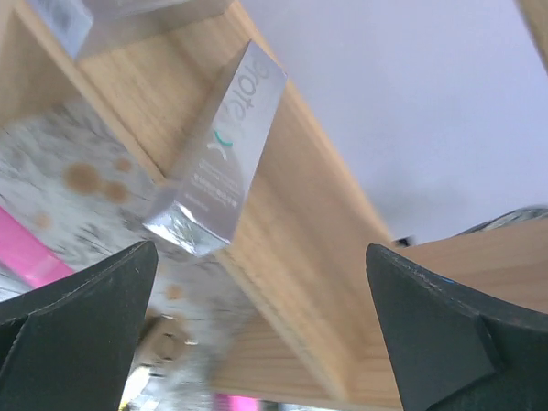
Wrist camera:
how far away is the spot at column 235, row 79 from the camera in this shot
Use cm. 26 cm
Depth of the spot at column 13, row 80 from the viewer in cm? 29 cm
camera to the spot at column 245, row 91 distance pls
Use cm. 26 cm
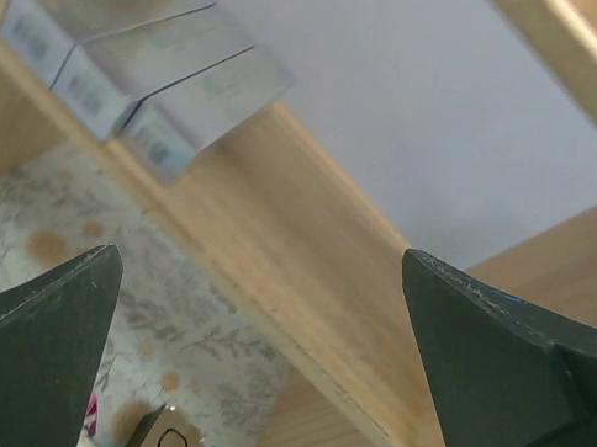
how far away is the spot at column 596, row 243 from the camera in this shot
Use cm. 36 cm
Depth of the spot at column 440, row 190 from the viewer in cm? 74 cm
camera to the spot at column 38, row 261 distance pls
Use cm. 43 cm
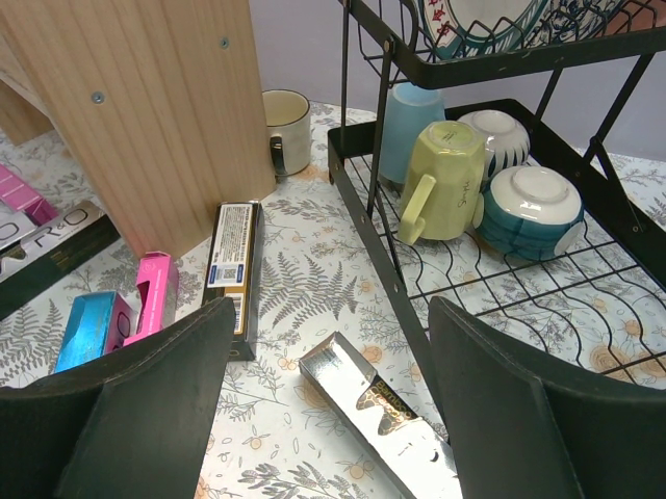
how far away is the spot at column 275, row 159 from the camera in this shot
Use cm. 51 cm
Depth of the spot at column 399, row 410 from the viewer in cm? 33 cm
camera to the spot at column 43, row 340 distance pls
Use cm. 42 cm
